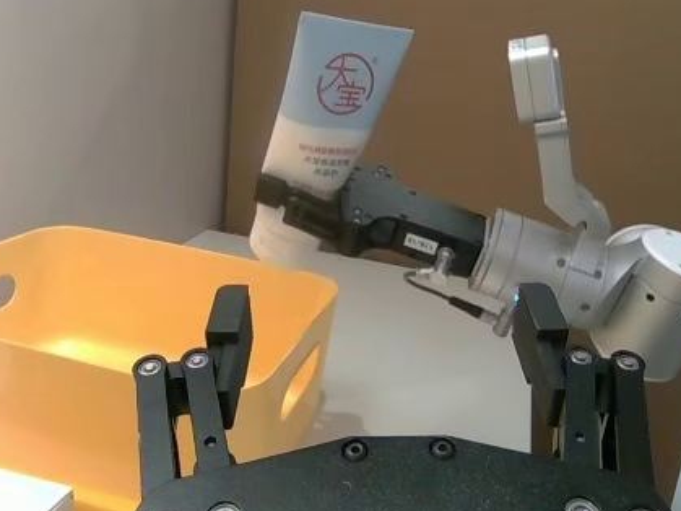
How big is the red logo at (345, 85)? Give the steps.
Real size ≈ 3.6 cm
Edge pixels: (345, 54), (345, 114)
Size in the image = 114 - 54 = 60 px
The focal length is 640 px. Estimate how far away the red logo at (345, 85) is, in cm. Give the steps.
Distance from the camera = focal length * real size / size in the image = 640 * 3.6 / 60 = 38.4 cm
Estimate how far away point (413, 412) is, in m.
0.601
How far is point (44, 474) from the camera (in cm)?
42.2
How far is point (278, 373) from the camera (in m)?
0.412
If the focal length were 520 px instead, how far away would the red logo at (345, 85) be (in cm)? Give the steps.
Distance from the camera = focal length * real size / size in the image = 520 * 3.6 / 60 = 31.2 cm
